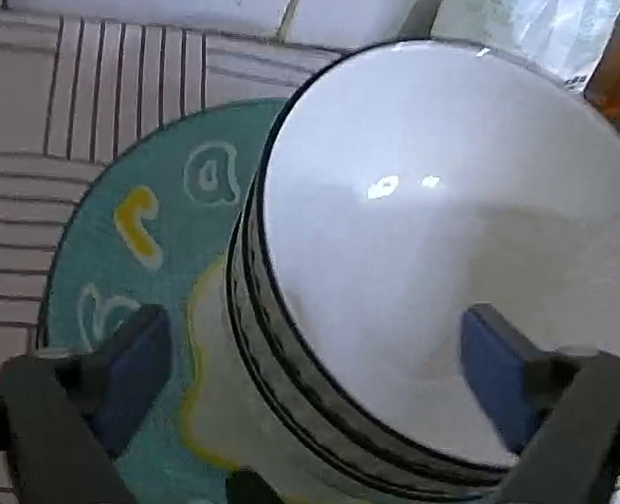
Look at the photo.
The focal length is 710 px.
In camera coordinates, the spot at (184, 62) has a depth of 33 cm.
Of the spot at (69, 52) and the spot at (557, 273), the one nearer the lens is the spot at (557, 273).
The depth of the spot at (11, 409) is 8 cm.
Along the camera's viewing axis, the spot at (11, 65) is 30 cm out.
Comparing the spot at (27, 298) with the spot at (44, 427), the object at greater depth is the spot at (27, 298).
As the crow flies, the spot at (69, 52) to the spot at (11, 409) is 26 cm.
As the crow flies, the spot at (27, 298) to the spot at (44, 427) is 18 cm.
